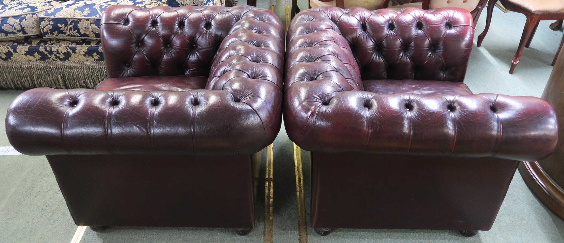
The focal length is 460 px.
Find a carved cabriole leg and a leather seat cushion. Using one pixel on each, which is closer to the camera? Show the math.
Carved cabriole leg: at (524, 39), depth ~ 274.1 cm
Leather seat cushion: at (154, 84), depth ~ 191.8 cm
Comparison: 191.8 < 274.1
Closer: leather seat cushion
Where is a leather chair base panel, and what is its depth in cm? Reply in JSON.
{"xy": [157, 190], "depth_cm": 155.7}
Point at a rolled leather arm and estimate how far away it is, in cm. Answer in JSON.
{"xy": [166, 113], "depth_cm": 134.6}
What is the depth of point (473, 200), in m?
1.553
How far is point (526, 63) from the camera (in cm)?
296.5
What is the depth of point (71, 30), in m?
2.444
